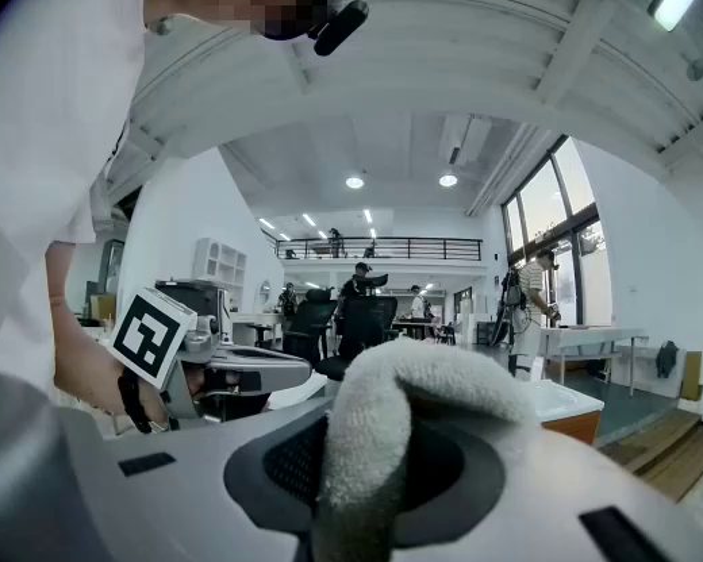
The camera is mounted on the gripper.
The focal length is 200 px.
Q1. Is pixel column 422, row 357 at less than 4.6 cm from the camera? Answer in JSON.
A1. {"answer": false}

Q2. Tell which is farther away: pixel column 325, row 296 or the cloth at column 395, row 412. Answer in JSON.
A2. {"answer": "pixel column 325, row 296"}

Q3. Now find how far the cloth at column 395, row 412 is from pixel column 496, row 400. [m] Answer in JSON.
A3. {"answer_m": 0.041}

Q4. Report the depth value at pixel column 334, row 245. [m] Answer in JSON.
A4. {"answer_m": 6.875}

